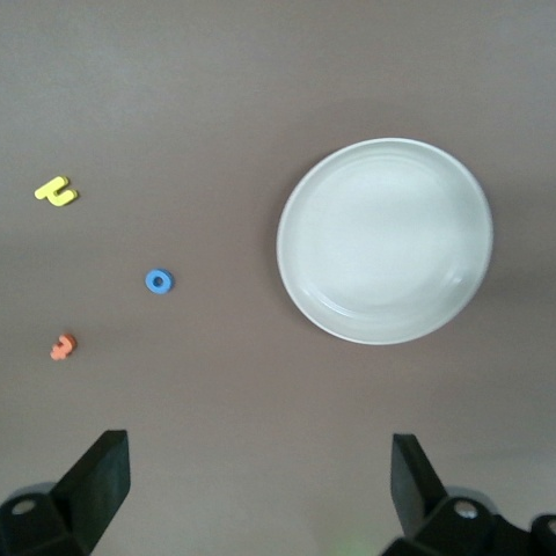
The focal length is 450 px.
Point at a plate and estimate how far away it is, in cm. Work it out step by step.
Location: (385, 228)
Edge pixels: (277, 240), (491, 240)
Apparent size = 491 - 277 = 214 px
Real size: about 19.7 cm
Depth = focal length * real size / apparent size = 450 * 19.7 / 214 = 41.4 cm
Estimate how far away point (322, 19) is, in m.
0.38
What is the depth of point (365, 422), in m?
0.51
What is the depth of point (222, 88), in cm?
39.8
